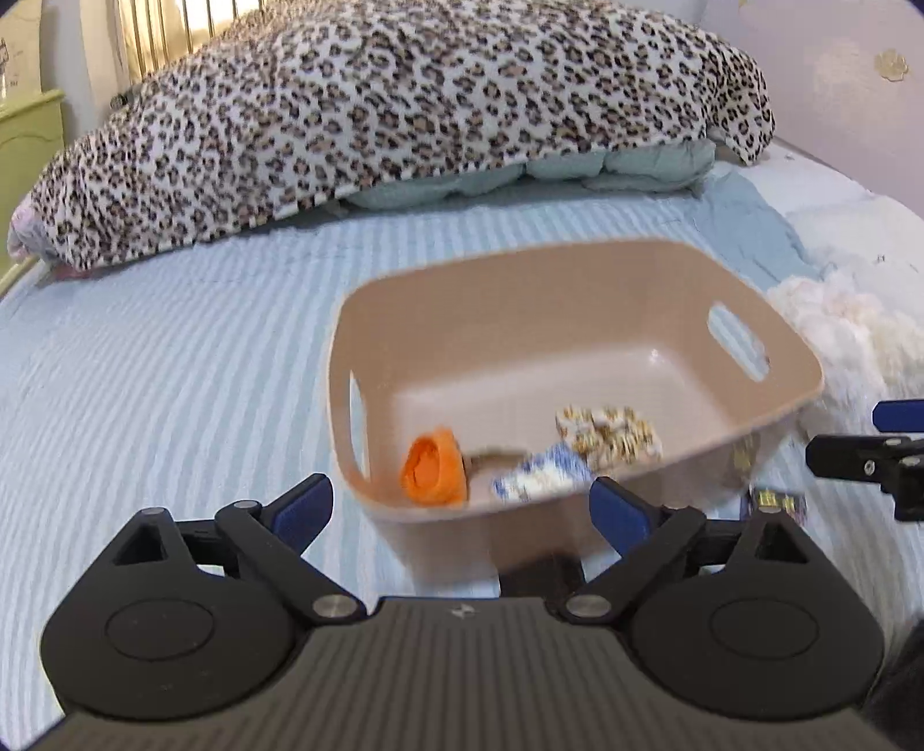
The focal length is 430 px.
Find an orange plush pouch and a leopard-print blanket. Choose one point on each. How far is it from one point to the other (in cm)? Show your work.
Orange plush pouch: pixel (434, 468), depth: about 29.8 cm
Leopard-print blanket: pixel (312, 103), depth: about 49.7 cm
Gap in the image plane: about 49.1 cm
Depth gap = 49.7 - 29.8 = 19.9 cm
Straight-line distance = sqrt(gap in the image plane^2 + depth gap^2) = sqrt(49.1^2 + 19.9^2) = 53.0 cm
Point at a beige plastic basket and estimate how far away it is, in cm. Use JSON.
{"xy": [483, 345], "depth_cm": 36.4}
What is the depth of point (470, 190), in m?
0.667
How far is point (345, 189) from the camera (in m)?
0.593
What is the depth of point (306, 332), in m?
0.430
